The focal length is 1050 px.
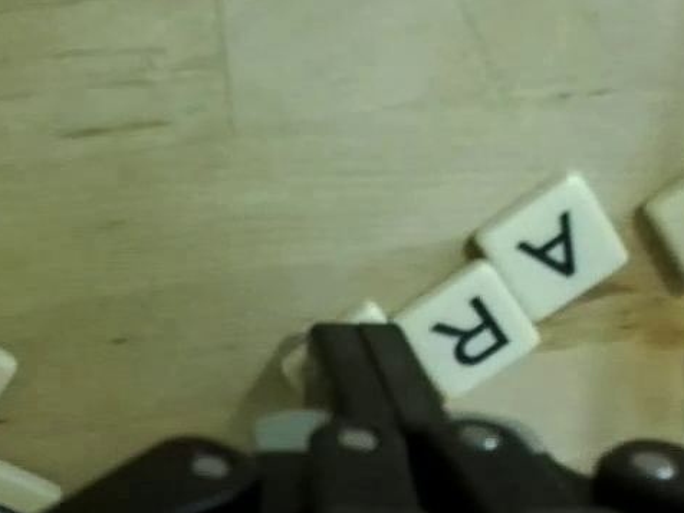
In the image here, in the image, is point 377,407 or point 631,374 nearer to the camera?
point 377,407

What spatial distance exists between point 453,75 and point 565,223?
0.032 m

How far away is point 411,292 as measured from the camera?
0.589 ft

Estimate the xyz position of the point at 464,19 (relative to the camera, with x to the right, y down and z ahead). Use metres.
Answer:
(0.018, -0.036, 0.166)

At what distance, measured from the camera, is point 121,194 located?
6.36 inches

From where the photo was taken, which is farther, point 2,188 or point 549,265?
point 549,265

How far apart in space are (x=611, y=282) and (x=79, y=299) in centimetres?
8.9

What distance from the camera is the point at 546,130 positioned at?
176 mm

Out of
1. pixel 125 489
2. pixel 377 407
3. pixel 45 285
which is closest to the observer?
pixel 125 489

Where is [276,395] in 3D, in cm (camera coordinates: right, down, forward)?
(-1.1, 2.4, 18.1)

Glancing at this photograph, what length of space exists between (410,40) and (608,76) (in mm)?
33

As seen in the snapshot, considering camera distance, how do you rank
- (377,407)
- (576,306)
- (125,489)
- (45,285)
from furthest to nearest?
(576,306), (45,285), (377,407), (125,489)

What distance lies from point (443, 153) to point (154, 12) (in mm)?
51

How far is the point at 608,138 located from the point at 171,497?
3.96 inches

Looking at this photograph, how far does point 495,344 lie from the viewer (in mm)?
184

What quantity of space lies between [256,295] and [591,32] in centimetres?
6.5

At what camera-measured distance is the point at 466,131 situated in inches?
6.78

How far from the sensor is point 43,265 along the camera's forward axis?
0.162m

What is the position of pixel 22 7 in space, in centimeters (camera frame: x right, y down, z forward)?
(-4.6, -3.6, 14.8)

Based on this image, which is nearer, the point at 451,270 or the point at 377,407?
the point at 377,407

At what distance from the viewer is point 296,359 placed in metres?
0.179

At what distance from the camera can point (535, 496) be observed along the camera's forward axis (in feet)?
0.390

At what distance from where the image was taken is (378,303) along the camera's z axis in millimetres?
179
